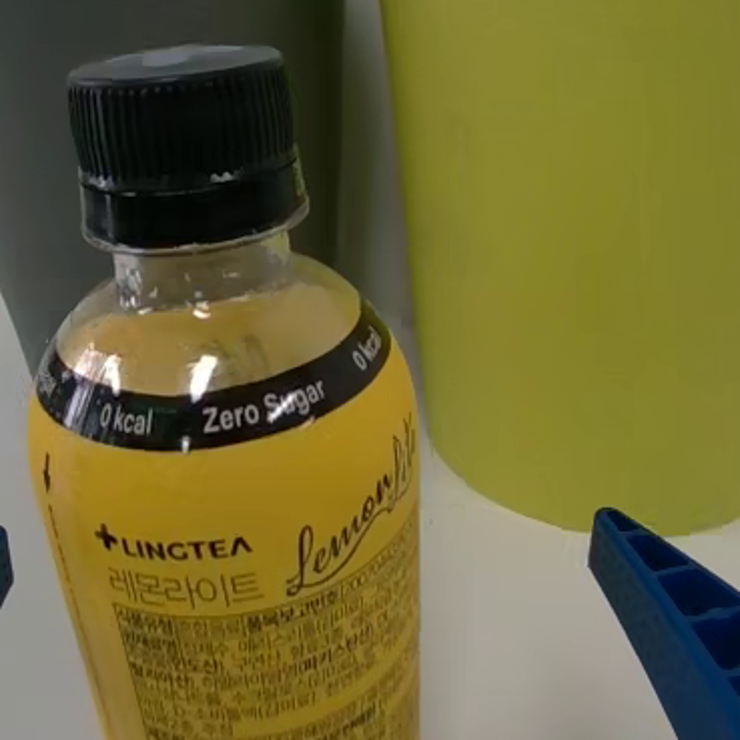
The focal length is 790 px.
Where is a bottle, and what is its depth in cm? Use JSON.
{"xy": [235, 534], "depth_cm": 10.2}
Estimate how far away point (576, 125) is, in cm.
22.9
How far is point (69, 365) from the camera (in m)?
0.111
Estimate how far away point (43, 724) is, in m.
0.248
